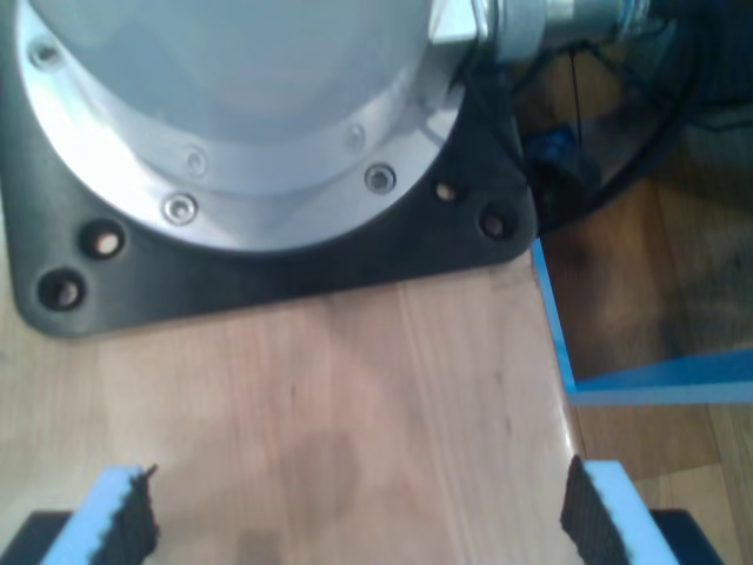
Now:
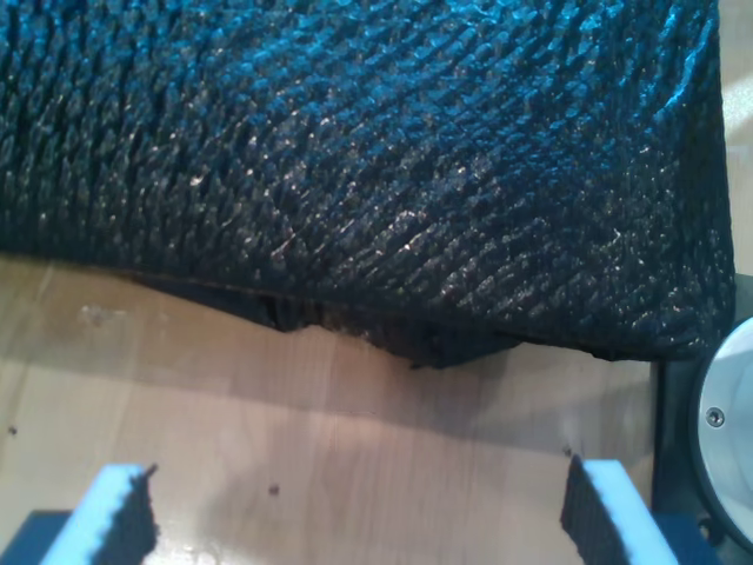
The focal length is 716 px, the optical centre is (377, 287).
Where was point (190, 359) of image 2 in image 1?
out of view
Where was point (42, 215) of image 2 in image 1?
out of view
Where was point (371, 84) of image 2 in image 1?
out of view
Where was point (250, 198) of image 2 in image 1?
out of view
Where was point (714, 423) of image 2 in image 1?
[46, 68]
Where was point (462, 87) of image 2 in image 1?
out of view
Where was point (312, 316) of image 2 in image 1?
out of view
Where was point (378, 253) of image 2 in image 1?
out of view
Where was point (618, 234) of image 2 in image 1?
out of view
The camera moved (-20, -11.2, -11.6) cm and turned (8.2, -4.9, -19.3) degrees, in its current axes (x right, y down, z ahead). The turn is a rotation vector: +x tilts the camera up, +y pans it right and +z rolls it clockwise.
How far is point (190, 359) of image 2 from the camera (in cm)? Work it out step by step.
Same point in image 1: out of view, so can't triangulate
Estimated depth ≈ 31.5 cm
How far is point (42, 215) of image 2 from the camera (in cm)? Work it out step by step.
Same point in image 1: out of view, so can't triangulate
Estimated depth ≈ 24.1 cm
